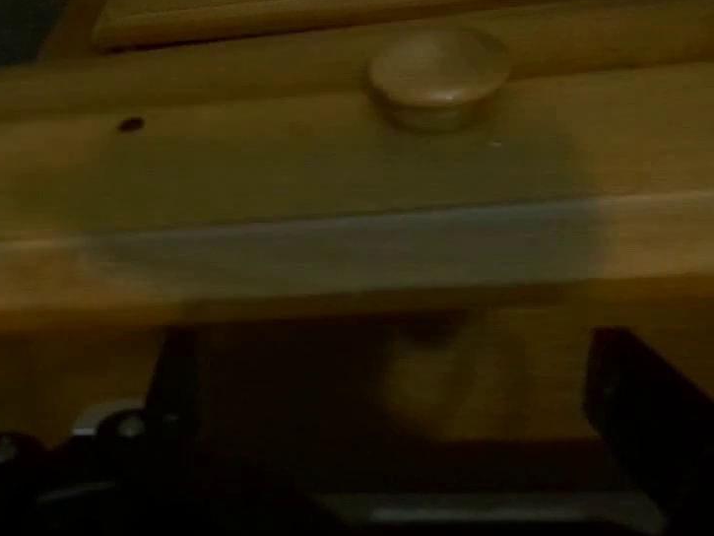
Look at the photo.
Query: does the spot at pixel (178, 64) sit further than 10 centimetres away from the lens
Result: Yes.
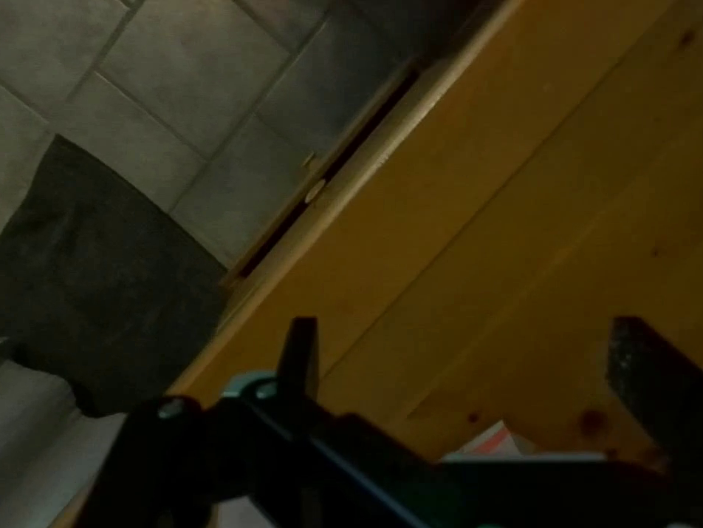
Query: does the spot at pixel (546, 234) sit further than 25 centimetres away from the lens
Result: Yes.
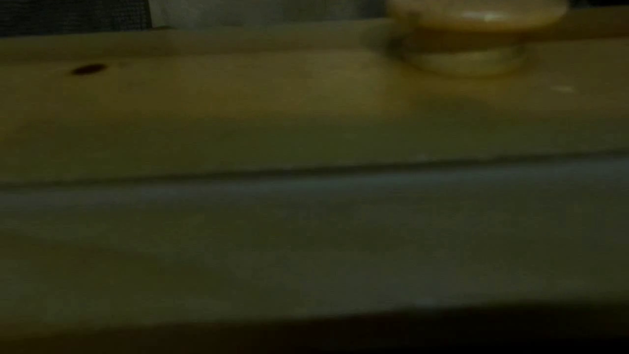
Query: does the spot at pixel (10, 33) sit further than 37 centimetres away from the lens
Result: Yes.
